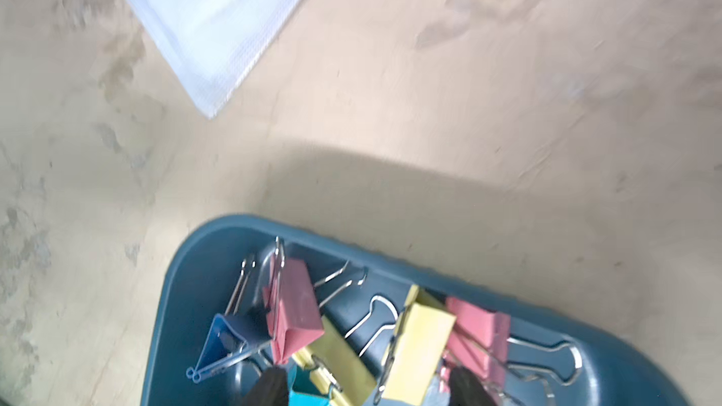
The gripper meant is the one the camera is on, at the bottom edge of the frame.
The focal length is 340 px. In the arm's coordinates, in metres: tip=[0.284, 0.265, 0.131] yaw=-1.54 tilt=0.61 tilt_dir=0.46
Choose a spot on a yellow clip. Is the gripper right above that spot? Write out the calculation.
Yellow clip: pixel (418, 353)
Where the gripper would land: (417, 313)
Offset right in the image ≈ 0.000 m
Offset up in the image ≈ -0.019 m
Image right, in the arm's axes = (cos(yaw), sin(yaw)) = (cos(-1.54), sin(-1.54)) = (0.031, -1.000)
Image up, in the arm's axes = (-sin(yaw), cos(yaw)) = (1.000, 0.031)
Move = offset right × image right + offset up × image up = 0.000 × (0.031, -1.000) + (-0.019) × (1.000, 0.031) = (-0.019, -0.001) m
Goal = tip + move = (0.284, 0.265) + (-0.019, -0.001) = (0.265, 0.264) m
Distance to move = √((-0.019)² + (-0.001)²) = 0.019 m
Lined up (within 0.02 m)? 0.019 < 0.02, so yes
